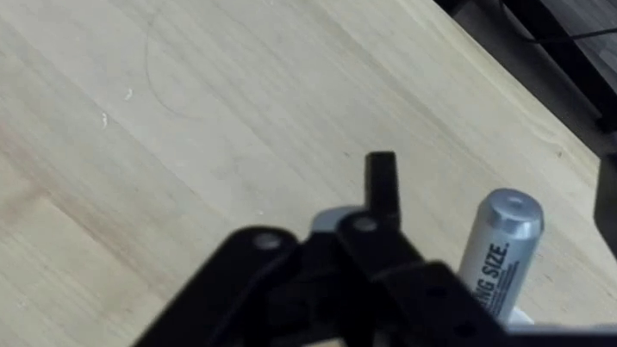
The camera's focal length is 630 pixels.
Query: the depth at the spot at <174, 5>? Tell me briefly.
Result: The range from the camera to the spot at <174, 5> is 32.1 centimetres.
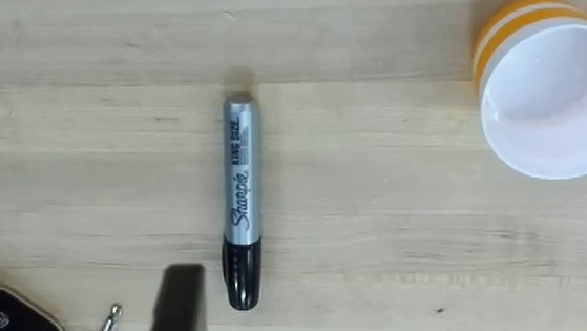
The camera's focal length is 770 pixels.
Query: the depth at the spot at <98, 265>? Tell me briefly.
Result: The range from the camera to the spot at <98, 265> is 51.2 centimetres.
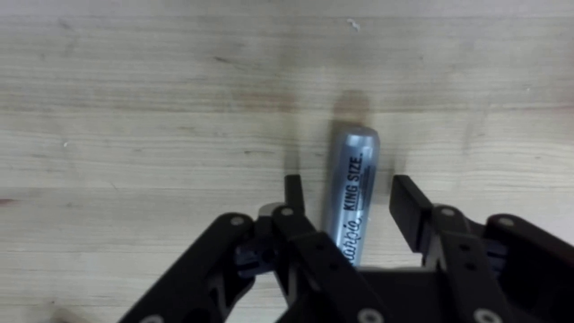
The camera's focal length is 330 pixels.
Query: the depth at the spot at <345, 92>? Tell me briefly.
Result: The range from the camera to the spot at <345, 92> is 15.6 centimetres.
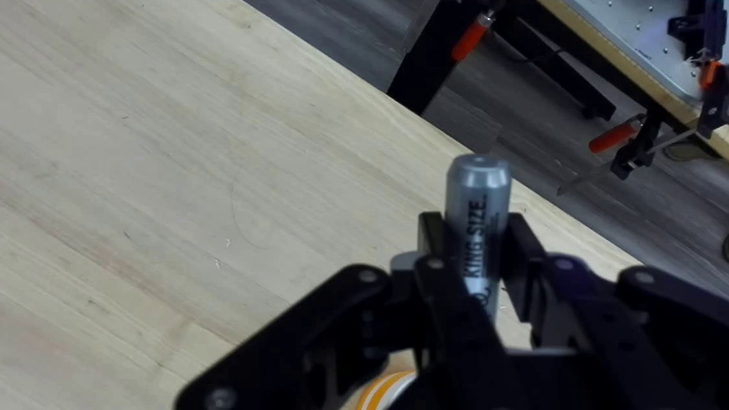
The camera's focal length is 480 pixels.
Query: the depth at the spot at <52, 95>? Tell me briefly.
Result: The range from the camera to the spot at <52, 95> is 34.8 centimetres.
